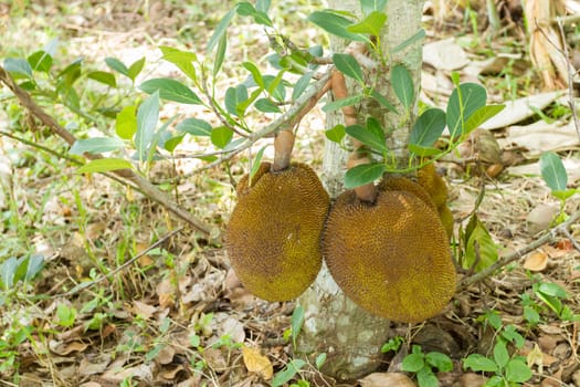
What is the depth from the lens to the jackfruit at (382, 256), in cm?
112.9
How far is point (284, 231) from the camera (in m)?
1.19
